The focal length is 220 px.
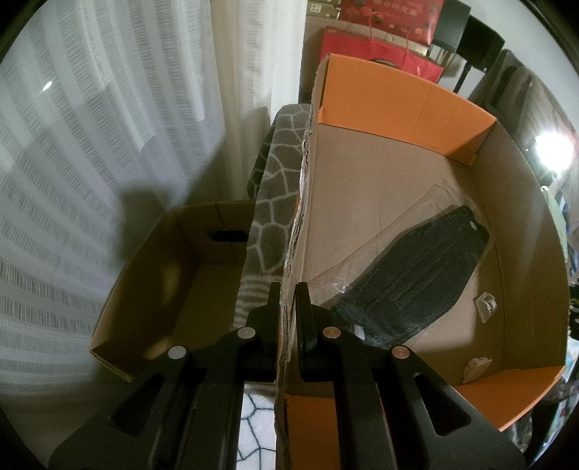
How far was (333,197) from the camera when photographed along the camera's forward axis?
0.195m

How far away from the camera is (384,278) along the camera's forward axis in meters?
0.163

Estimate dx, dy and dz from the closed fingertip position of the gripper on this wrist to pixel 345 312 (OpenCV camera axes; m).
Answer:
(0.041, 0.022, 0.019)

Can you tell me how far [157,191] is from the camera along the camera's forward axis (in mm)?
304

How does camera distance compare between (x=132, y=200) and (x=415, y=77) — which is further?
(x=132, y=200)

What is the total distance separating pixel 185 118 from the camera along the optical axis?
0.245m

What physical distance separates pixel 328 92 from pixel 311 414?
0.958 ft

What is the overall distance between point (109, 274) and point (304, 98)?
2.066 feet

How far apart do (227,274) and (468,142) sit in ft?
1.566

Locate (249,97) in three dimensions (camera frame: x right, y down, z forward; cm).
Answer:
(-5.0, -17.6, 24.8)

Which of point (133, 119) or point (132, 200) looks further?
point (132, 200)

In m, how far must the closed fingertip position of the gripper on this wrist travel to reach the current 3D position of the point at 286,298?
0.031

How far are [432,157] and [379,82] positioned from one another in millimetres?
121

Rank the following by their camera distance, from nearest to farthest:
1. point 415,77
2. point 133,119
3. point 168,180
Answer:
1. point 415,77
2. point 133,119
3. point 168,180

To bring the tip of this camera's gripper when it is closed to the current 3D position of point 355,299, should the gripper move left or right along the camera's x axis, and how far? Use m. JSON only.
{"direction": "right", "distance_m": 0.049}

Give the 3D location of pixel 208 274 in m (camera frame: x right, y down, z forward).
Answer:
(-0.166, 0.086, 0.438)

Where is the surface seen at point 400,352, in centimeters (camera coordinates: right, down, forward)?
(4.0, 4.2, 6.4)

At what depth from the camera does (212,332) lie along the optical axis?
0.367m

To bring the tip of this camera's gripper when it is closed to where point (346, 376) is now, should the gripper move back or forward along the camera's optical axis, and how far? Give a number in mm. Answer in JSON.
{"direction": "back", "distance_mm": 74}

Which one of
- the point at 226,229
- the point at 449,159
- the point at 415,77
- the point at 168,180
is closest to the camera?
the point at 415,77

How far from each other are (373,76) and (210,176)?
29.8 centimetres

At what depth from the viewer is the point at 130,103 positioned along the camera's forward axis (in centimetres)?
18.0

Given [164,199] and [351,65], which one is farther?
[164,199]

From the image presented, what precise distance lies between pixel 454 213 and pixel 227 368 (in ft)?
0.819

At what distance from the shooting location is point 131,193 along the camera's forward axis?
252mm

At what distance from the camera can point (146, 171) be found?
0.265 meters

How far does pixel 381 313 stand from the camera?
15.0 centimetres
